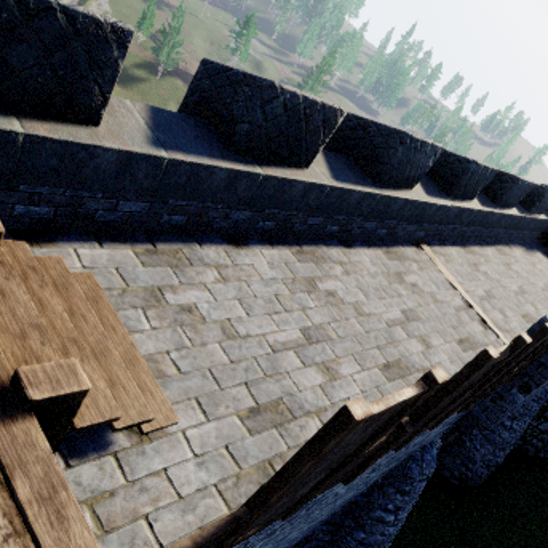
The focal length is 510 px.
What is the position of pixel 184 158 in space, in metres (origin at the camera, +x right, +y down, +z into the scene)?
(-0.88, -1.17, 5.88)

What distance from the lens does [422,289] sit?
941cm

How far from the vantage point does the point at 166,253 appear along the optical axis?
20.8 feet

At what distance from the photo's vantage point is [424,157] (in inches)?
354

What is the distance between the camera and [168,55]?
78154 millimetres

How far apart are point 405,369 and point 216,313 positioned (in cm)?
293

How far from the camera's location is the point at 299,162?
733 cm

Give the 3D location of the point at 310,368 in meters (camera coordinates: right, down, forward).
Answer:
(0.46, 1.14, 6.08)

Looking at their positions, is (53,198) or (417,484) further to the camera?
(417,484)

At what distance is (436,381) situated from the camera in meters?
3.43

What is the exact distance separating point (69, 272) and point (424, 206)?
22.5 ft

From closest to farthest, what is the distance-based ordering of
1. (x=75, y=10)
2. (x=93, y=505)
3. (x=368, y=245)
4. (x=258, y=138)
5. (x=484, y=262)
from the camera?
(x=93, y=505) → (x=75, y=10) → (x=258, y=138) → (x=368, y=245) → (x=484, y=262)

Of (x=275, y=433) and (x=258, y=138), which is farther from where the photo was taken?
(x=258, y=138)

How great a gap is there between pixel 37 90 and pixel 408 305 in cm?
599

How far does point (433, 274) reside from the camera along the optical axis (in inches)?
403

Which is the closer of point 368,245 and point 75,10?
point 75,10

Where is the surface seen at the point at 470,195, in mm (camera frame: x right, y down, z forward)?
(4551, -1801, 11517)

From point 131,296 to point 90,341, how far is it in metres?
1.08

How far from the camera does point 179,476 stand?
4.21 meters

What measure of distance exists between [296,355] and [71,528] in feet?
11.7

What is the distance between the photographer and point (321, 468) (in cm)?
371

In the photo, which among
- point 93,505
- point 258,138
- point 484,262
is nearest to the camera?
point 93,505

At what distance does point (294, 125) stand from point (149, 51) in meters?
85.4
